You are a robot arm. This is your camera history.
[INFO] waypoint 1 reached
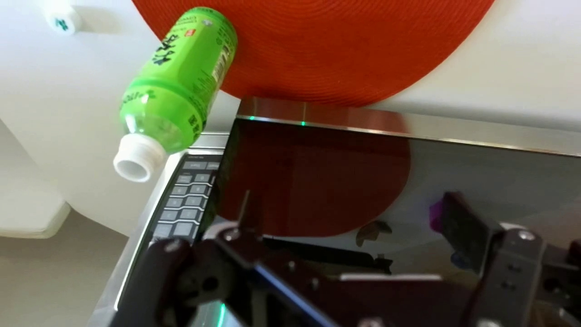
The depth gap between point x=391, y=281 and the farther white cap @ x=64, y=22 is 0.285 m.
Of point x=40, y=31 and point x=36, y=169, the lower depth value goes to point x=40, y=31.
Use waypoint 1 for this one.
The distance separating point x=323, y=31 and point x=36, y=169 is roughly 0.642 m.
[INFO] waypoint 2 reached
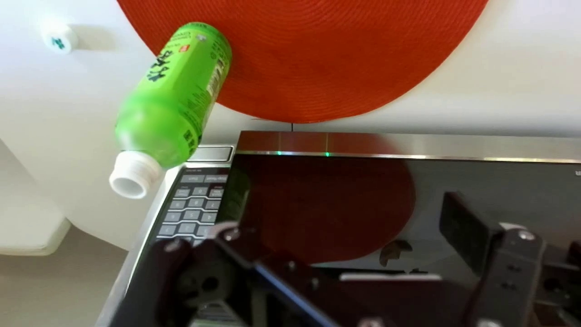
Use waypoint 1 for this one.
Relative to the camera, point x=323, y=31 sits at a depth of 0.362 m.
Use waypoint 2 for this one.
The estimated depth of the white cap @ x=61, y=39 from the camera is 0.383 m.
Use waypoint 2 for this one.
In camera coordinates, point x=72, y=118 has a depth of 0.480 m.
